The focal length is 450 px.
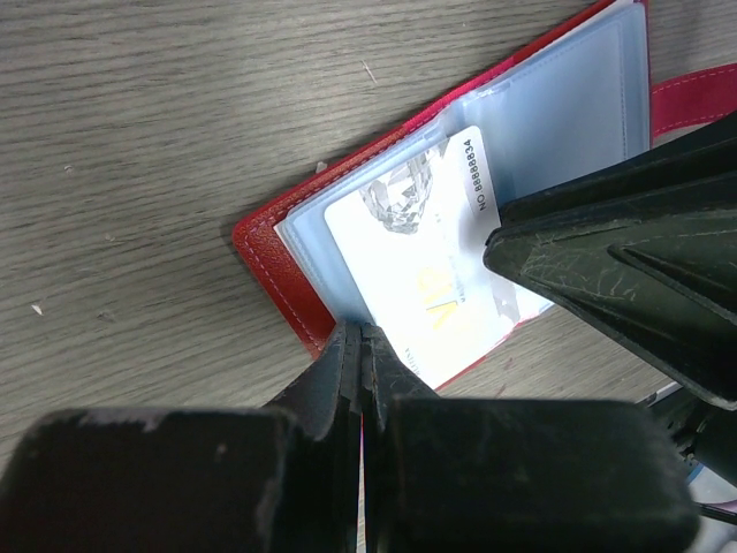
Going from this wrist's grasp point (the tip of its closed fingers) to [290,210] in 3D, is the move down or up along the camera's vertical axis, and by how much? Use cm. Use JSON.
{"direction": "up", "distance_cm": 3.7}

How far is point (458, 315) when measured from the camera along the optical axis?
0.163 m

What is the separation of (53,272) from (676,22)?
0.220 metres

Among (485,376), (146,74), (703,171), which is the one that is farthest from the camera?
(485,376)

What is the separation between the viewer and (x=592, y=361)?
238mm

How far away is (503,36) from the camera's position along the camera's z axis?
0.137 m

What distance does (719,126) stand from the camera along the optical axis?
0.125 meters

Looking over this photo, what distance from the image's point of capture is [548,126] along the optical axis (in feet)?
0.496

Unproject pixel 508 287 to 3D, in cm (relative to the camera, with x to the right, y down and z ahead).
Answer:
(5.2, 0.3, 16.9)

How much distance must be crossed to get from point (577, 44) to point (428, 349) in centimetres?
11.3

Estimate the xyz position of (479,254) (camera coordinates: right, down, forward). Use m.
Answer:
(0.038, -0.009, 0.156)

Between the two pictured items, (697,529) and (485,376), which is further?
(485,376)

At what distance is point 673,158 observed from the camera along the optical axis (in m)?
0.123

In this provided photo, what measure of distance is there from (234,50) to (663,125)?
6.65 inches

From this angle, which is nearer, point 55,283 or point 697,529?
point 697,529

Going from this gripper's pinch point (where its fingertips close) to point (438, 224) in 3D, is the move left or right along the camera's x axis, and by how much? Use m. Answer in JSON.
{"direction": "right", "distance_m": 0.025}

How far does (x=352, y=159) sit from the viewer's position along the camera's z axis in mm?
128

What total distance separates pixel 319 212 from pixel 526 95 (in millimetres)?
77

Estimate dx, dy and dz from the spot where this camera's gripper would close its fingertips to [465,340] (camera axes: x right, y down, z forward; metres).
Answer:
(0.040, 0.005, 0.021)

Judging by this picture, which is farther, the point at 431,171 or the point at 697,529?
the point at 431,171

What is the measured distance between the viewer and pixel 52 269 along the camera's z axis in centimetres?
10.8

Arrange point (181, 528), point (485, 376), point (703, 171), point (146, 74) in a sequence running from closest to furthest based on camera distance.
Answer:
1. point (181, 528)
2. point (146, 74)
3. point (703, 171)
4. point (485, 376)

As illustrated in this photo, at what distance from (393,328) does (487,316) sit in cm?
4.0

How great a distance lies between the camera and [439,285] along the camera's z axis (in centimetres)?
15.4

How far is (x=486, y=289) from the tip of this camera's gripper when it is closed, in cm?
5.0

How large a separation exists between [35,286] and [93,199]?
0.084ft

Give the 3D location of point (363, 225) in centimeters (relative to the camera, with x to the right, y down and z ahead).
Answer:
(-0.2, -1.6, 13.4)
